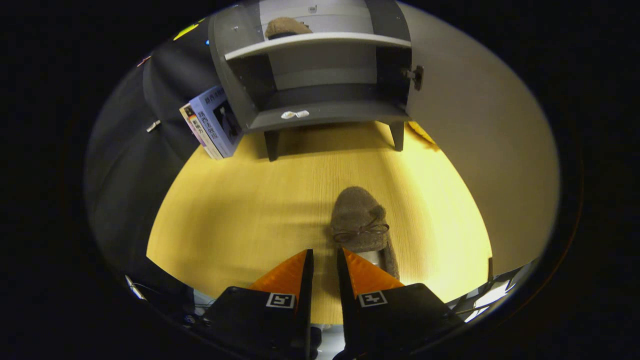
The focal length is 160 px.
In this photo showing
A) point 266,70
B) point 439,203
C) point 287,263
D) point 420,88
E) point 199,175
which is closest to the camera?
point 287,263

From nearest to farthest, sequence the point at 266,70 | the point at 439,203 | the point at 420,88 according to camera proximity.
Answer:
the point at 420,88 < the point at 439,203 < the point at 266,70

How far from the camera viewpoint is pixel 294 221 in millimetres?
304

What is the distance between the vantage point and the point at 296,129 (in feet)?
1.604

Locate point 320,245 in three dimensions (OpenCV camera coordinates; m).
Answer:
(-0.006, 0.119, 0.270)

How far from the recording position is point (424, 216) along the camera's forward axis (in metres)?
0.272

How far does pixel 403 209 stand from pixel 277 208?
0.250 metres

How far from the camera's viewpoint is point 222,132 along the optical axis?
40.2 centimetres

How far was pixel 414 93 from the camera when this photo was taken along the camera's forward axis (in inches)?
8.78

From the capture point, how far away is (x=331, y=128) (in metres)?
0.476

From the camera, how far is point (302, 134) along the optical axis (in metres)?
0.468

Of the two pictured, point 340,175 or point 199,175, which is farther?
point 199,175

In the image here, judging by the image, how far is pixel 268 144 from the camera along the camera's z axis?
0.380 metres

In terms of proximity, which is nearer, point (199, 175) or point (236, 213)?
point (236, 213)

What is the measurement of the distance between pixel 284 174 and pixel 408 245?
1.037ft

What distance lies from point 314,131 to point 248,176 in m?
0.246

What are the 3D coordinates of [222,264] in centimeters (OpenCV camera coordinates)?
(-20.4, 18.0, 24.7)

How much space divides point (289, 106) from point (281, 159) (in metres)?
0.159

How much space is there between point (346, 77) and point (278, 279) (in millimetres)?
635

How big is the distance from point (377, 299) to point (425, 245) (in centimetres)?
23.9

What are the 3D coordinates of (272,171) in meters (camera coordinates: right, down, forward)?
(-0.128, -0.042, 0.388)

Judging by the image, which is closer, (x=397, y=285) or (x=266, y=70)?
(x=397, y=285)

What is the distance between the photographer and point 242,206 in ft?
1.086
